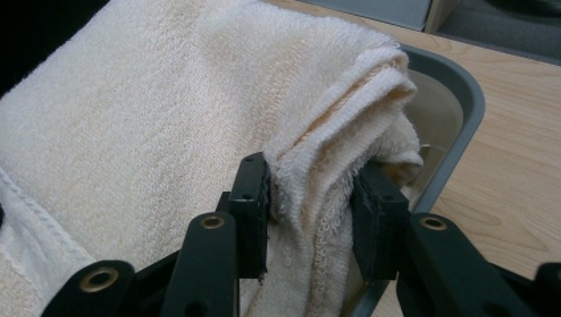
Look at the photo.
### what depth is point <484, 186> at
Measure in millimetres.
198 millimetres

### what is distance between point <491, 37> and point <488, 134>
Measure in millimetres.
1351 millimetres

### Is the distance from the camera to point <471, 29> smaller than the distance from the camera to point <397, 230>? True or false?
false

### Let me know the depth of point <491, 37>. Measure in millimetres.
1231 millimetres

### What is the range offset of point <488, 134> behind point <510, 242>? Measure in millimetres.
51 millimetres

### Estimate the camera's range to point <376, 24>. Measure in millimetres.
342 millimetres

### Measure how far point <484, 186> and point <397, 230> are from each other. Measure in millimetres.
169 millimetres

